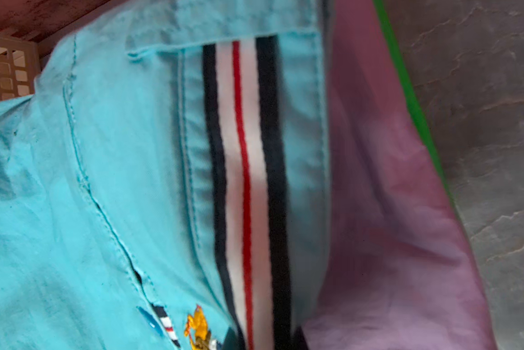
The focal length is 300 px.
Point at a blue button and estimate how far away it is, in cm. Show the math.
Pixel: (149, 317)
Edges: (140, 307), (163, 334)
Size in the image = sqrt((163 - 140)^2 + (334 - 307)^2) = 35 px
True size: about 1.9 cm
Depth = focal length * true size / size in the image = 300 * 1.9 / 35 = 16.3 cm
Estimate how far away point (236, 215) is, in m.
0.08
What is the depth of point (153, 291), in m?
0.15
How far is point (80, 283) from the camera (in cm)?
18.3
